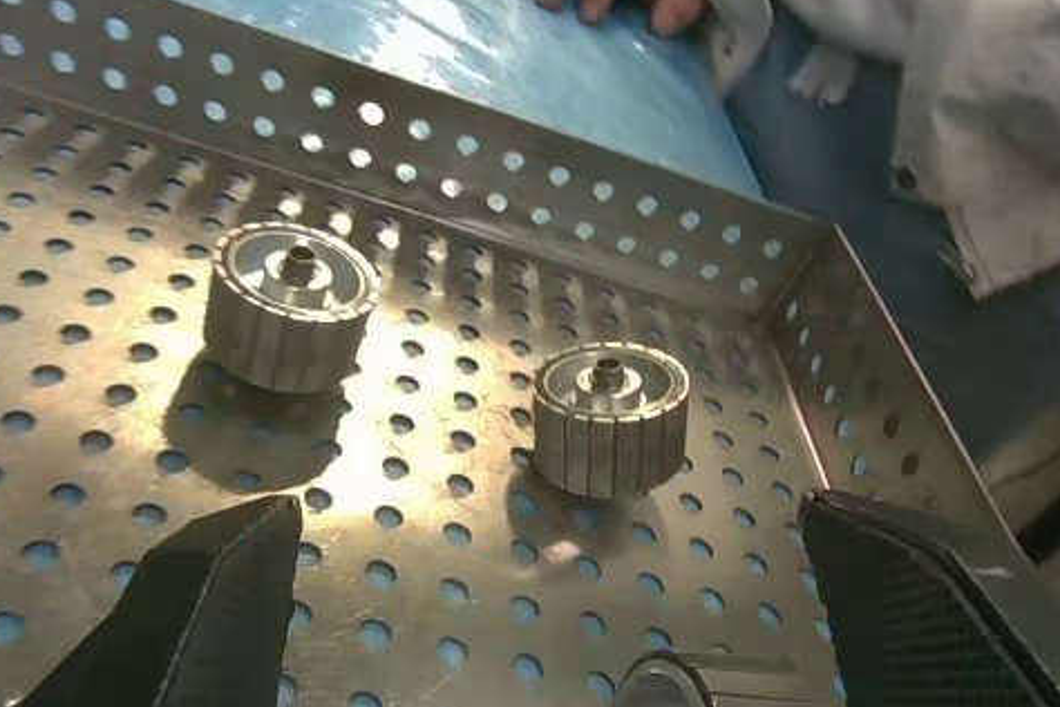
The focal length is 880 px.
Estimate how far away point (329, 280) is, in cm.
19.2
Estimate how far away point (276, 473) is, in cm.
18.3
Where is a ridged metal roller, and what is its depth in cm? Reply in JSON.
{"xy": [291, 291], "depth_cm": 18.5}
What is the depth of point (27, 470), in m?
0.162
